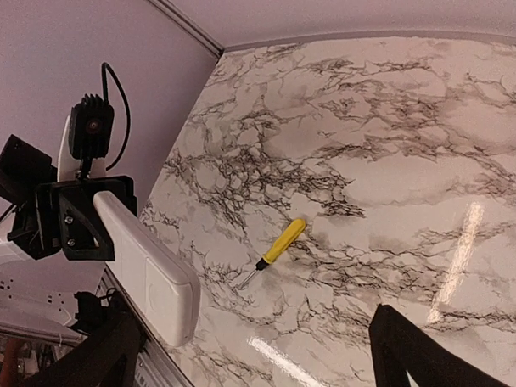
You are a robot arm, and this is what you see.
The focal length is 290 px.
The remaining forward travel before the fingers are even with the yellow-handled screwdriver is 279 mm.
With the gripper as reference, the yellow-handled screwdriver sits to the right.
